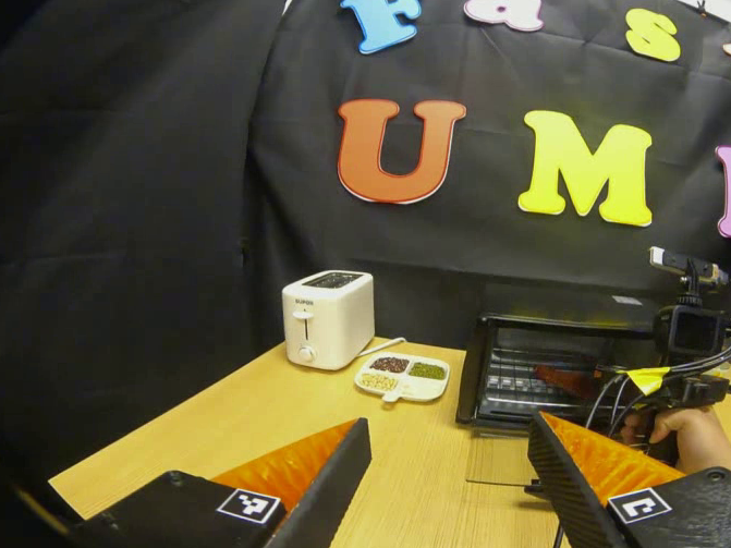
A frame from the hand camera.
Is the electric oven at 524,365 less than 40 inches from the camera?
yes

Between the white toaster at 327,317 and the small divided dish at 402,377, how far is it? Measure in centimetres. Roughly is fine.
Around 16 centimetres.

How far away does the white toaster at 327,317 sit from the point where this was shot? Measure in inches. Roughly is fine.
22 inches from the camera.

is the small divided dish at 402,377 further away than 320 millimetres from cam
yes

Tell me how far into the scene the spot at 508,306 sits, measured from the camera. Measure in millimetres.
Roughly 407 millimetres from the viewpoint.

